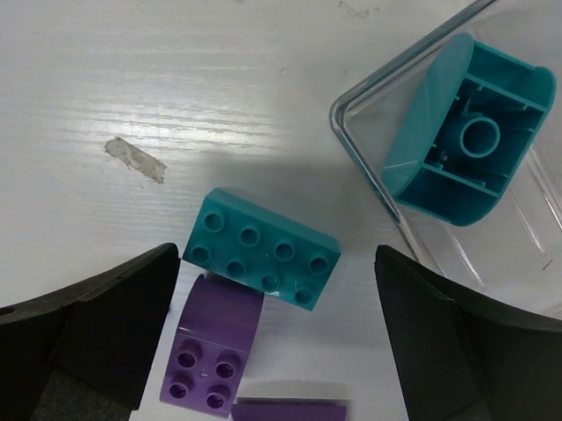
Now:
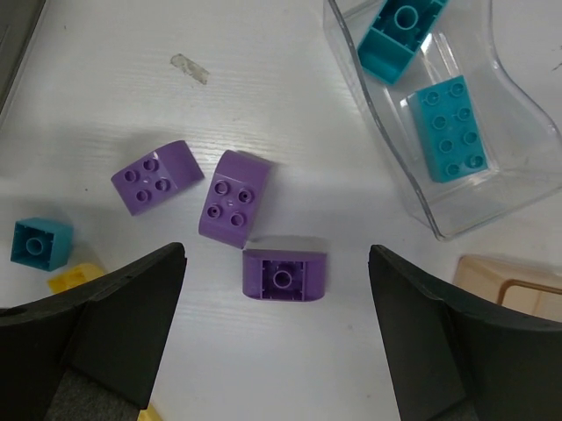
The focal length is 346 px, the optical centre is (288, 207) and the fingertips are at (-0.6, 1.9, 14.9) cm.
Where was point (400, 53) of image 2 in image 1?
[476, 195]
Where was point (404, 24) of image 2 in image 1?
[476, 149]
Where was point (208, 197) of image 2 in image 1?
[169, 370]
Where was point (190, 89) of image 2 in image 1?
[140, 191]
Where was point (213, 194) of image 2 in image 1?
[177, 367]
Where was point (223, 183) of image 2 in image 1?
[190, 352]
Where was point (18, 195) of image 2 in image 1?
out of view
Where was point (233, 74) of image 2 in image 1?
[203, 168]
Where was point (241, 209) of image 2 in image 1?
[220, 382]
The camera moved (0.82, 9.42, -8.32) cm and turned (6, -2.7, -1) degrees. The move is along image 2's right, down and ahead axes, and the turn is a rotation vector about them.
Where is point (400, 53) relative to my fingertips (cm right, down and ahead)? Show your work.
Match in image 1: (476, 195)
Lens distortion: small
Without the rotation = (476, 195) rotated by (-6, 2.7, 1) degrees = (498, 235)
Parallax in y = 235 - 53 = 182 px
Pixels from centre = 235 - 207 = 28 px
Depth = (focal length × move down - pixels from centre × move ahead) / parallax = (346 × 9.42 - 28 × (-8.32)) / 182 = (3259.32 - (-232.96)) / 182 = 3492.28 / 182 = 19.2 cm
Right of the camera ≈ 6.3 cm
Down from the camera ≈ -8.7 cm
From the fingertips = (right, down, depth) - fingertips = (6.3, -8.7, 19.2) - (-0.6, 1.9, 14.9) = (6.9, -10.6, 4.3) cm
Would the fingertips close on that exact spot? no
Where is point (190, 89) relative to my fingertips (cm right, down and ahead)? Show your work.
Match in image 1: (140, 191)
Lens distortion: small
Without the rotation = (140, 191) rotated by (-6, 2.7, 1) degrees = (159, 225)
Parallax in y = 225 - 89 = 136 px
Pixels from centre = 225 - 207 = 18 px
Depth = (focal length × move down - pixels from centre × move ahead) / parallax = (346 × 9.42 - 18 × (-8.32)) / 136 = (3259.32 - (-149.76)) / 136 = 3409.08 / 136 = 25.1 cm
Right of the camera = (x - centre x) × depth / focal length = (190 - 288) × 25.1 / 346 = -7.1 cm
Down from the camera = (y - centre y) × depth / focal length = (89 - 207) × 25.1 / 346 = -8.6 cm
From the fingertips = (right, down, depth) - fingertips = (-7.1, -8.6, 25.1) - (-0.6, 1.9, 14.9) = (-6.5, -10.5, 10.2) cm
Would the fingertips close on that exact spot? no
